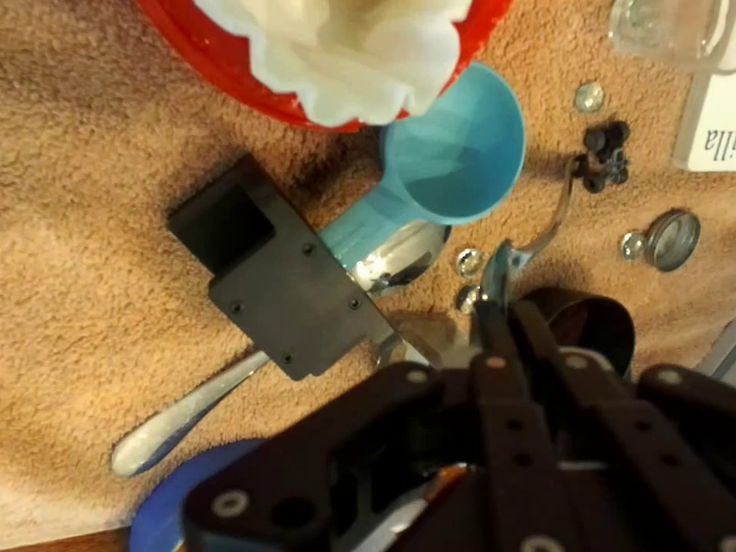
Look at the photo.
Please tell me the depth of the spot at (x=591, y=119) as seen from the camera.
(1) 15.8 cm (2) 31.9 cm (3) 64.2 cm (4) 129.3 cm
(2)
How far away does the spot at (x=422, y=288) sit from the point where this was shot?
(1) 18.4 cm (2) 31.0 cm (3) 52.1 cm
(2)
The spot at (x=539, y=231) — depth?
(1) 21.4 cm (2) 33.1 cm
(2)
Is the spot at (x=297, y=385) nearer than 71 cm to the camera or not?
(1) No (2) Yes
(2)
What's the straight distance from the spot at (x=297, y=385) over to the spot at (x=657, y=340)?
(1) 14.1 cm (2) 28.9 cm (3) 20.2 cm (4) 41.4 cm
(2)
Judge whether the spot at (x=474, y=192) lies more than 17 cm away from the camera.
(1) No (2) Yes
(2)
